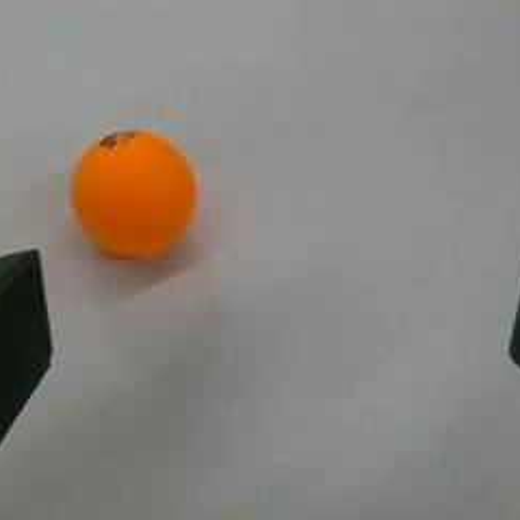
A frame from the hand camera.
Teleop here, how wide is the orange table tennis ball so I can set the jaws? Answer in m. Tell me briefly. The real-world width of the orange table tennis ball is close to 0.038 m.
